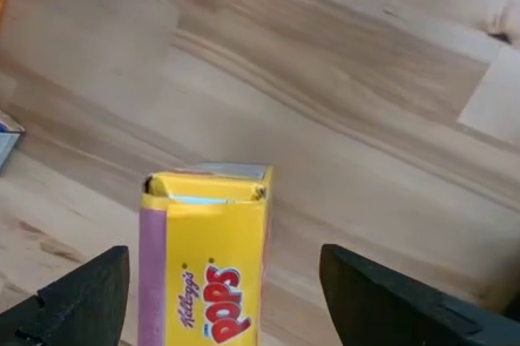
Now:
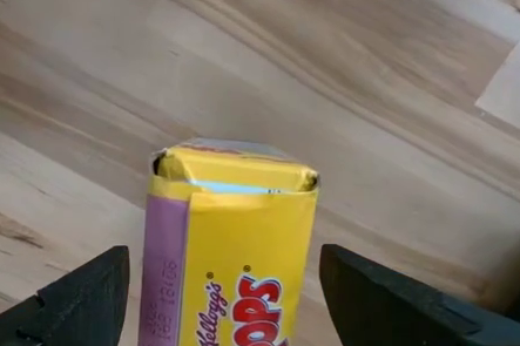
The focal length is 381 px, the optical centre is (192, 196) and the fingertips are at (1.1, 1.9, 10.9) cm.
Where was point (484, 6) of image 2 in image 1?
[457, 33]
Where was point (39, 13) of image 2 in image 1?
[74, 67]
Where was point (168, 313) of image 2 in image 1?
[156, 296]
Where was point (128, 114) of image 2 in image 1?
[147, 145]
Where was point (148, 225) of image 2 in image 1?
[140, 231]
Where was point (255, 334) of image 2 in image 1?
[221, 312]
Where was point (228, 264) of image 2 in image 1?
[197, 257]
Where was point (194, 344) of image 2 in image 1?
[176, 320]
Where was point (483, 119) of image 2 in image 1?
[466, 133]
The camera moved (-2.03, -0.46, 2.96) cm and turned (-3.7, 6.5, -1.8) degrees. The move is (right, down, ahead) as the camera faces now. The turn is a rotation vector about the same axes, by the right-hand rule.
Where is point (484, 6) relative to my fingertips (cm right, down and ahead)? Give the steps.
Same point in image 1: (457, 33)
Lens distortion: small
Corrected for the turn = (457, 33) rotated by (3.7, -6.5, 1.8) degrees = (409, 23)
Disparity in x = 409 - 484 = -75 px
Pixels from centre = 409 - 192 = 217 px
Depth = (focal length * move right - pixels from centre * move ahead) / disparity = (381 * (-2.03) - 217 * 2.96) / (-75) = (-773.43 - 642.32) / (-75) = -1415.75 / (-75) = 18.9 cm
Right of the camera ≈ 14.6 cm
Down from the camera ≈ -9.6 cm
Offset = (right, down, depth) - fingertips = (14.6, -9.6, 18.9) - (1.1, 1.9, 10.9) = (13.5, -11.5, 8.0) cm
Is that point where the fingertips would close? no
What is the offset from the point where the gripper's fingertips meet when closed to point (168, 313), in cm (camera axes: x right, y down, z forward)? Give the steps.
Same point in image 1: (156, 296)
Lens distortion: small
Corrected for the turn = (156, 296) rotated by (3.7, -6.5, 1.8) degrees = (110, 270)
Disparity in x = 110 - 168 = -58 px
Pixels from centre = 110 - 192 = -82 px
Depth = (focal length * move right - pixels from centre * move ahead) / disparity = (381 * (-2.03) - (-82) * 2.96) / (-58) = (-773.43 - (-242.72)) / (-58) = -530.71 / (-58) = 9.2 cm
Right of the camera = (x - centre x) * depth / focal length = (168 - 192) * 9.2 / 381 = -0.6 cm
Down from the camera = (y - centre y) * depth / focal length = (313 - 196) * 9.2 / 381 = 2.8 cm
Offset = (right, down, depth) - fingertips = (-0.6, 2.8, 9.2) - (1.1, 1.9, 10.9) = (-1.7, 0.9, -1.7) cm
Is that point where the fingertips would close? yes
